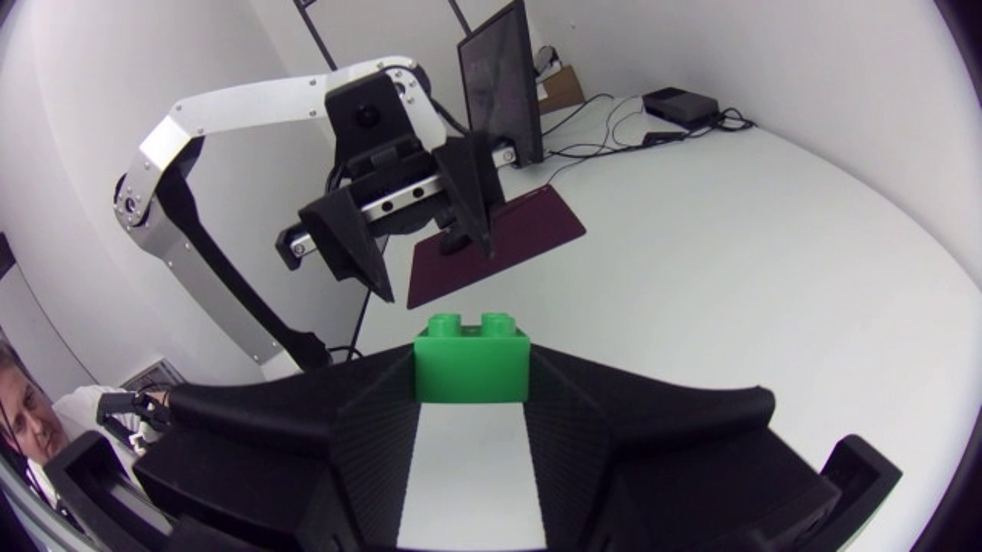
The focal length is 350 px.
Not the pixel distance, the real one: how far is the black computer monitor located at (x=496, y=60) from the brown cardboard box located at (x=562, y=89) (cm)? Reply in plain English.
Roughly 120.9 cm.
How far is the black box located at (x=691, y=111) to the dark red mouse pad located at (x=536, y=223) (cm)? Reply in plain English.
My estimate is 50.7 cm.
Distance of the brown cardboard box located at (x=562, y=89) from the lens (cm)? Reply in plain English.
The depth is 185.5 cm.
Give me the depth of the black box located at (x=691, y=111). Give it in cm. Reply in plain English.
Somewhere near 69.0 cm.
